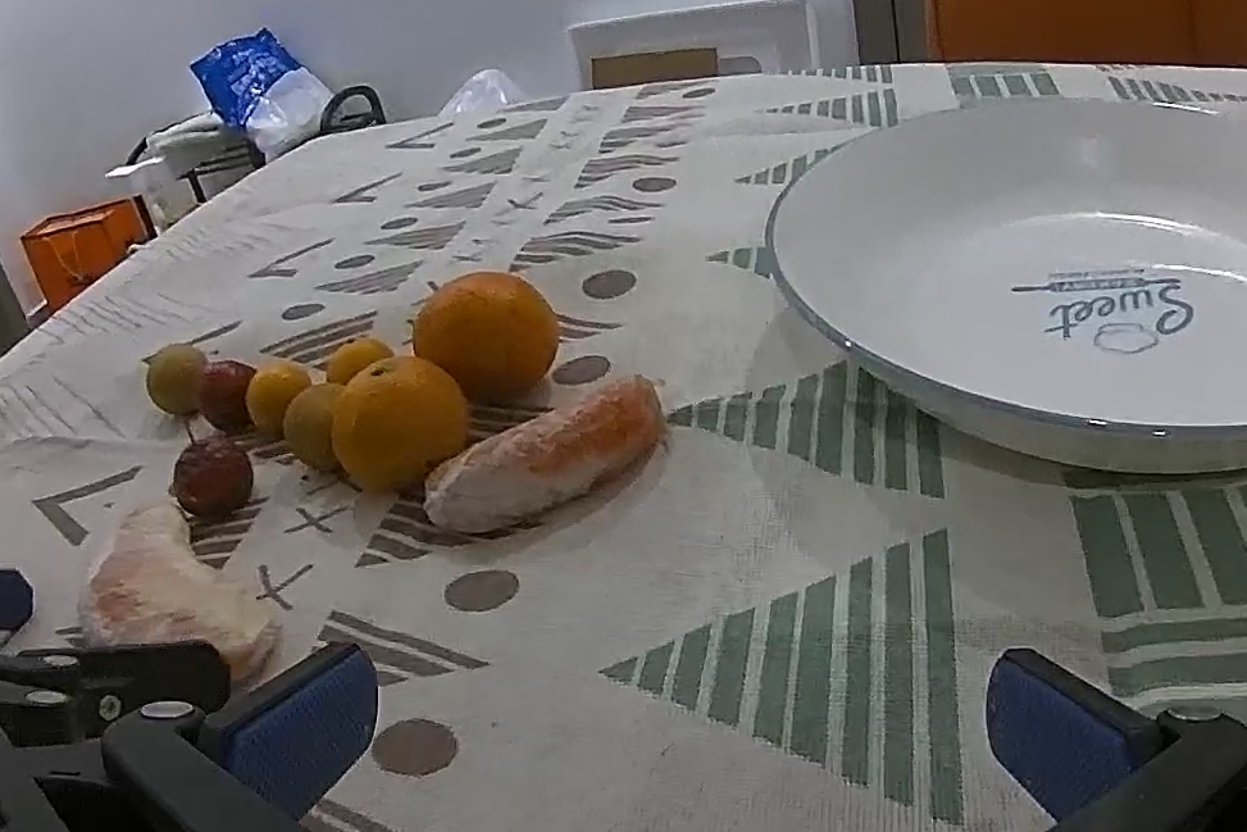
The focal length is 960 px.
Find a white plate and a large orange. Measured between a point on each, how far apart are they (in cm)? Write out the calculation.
White plate: at (1095, 285), depth ~ 27.6 cm
Large orange: at (482, 326), depth ~ 27.1 cm
Difference in the image plane ~ 18.7 cm
Depth difference = 27.6 - 27.1 = 0.5 cm
Straight-line distance = sqrt(difference in the image plane**2 + depth difference**2) = sqrt(18.7**2 + 0.5**2) = 18.7 cm
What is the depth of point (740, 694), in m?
0.184
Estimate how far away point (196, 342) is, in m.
0.355
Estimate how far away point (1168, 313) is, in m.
0.257
